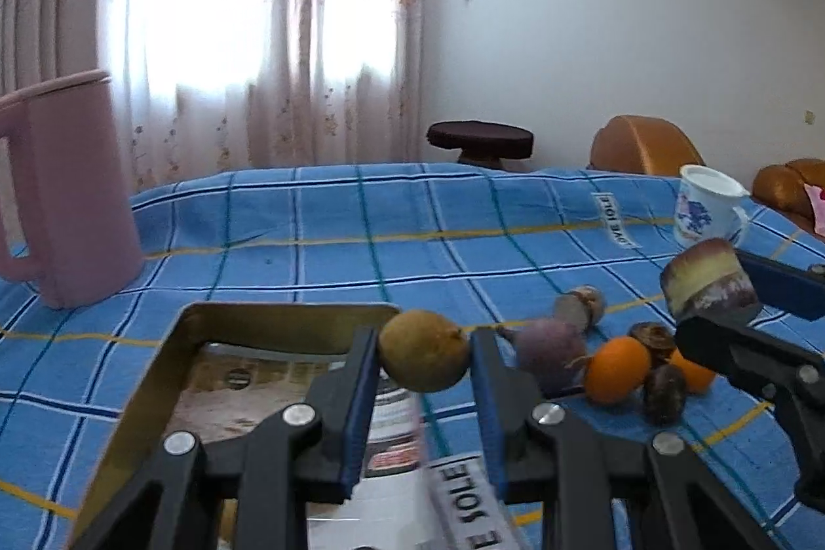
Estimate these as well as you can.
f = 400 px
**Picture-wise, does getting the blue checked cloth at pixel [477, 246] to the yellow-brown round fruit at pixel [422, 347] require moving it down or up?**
down

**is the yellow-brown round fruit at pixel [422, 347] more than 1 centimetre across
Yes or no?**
yes

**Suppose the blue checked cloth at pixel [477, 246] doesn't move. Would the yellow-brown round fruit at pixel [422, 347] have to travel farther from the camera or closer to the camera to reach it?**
farther

